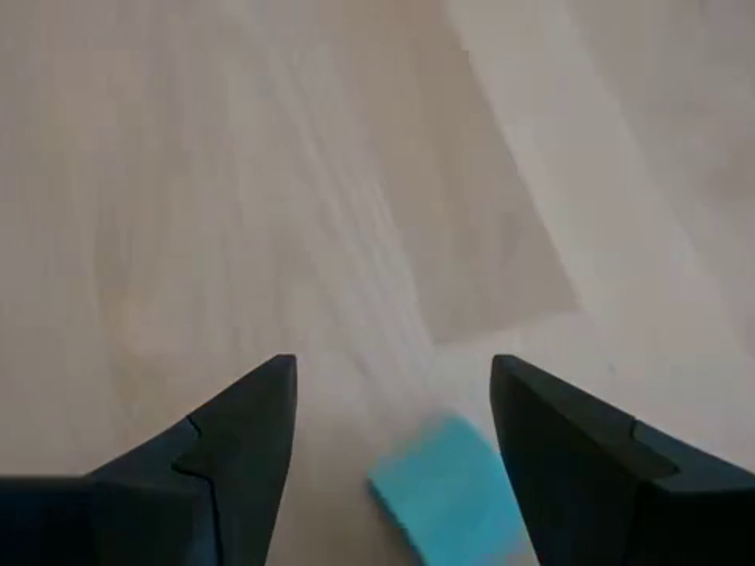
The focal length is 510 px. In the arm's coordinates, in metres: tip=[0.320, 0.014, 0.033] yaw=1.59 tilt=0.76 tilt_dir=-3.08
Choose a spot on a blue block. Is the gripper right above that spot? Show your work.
Blue block: at (445, 483)
Where the gripper would land: (385, 406)
Gap right in the picture: about 0.014 m
Gap up in the picture: about -0.021 m
Picture right, in the arm's axes = (cos(yaw), sin(yaw)) = (cos(1.59), sin(1.59)) = (-0.019, 1.000)
Picture up, in the arm's axes = (-sin(yaw), cos(yaw)) = (-1.000, -0.019)
Move = gap right * picture right + gap up * picture up = 0.014 * (-0.019, 1.000) + (-0.021) * (-1.000, -0.019) = (0.021, 0.014) m
New position = tip + move = (0.320, 0.014) + (0.021, 0.014) = (0.341, 0.028) m
Length of the move = sqrt(0.021^2 + 0.014^2) = 0.025 m
Lined up (within 0.02 m)? 0.025 >= 0.02, so no
